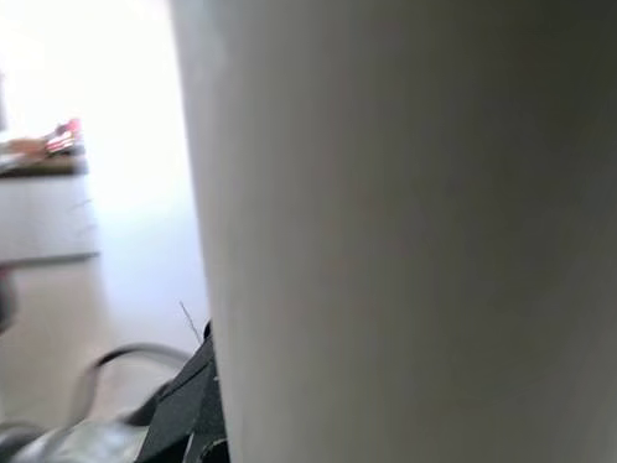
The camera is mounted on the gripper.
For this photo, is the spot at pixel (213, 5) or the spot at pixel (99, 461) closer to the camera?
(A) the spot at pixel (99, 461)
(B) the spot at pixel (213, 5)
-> (B)
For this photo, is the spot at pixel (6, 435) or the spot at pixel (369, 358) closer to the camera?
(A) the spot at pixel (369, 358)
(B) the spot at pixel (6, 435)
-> (A)
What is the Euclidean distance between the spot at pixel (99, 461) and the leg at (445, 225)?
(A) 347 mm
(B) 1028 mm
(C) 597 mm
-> (A)
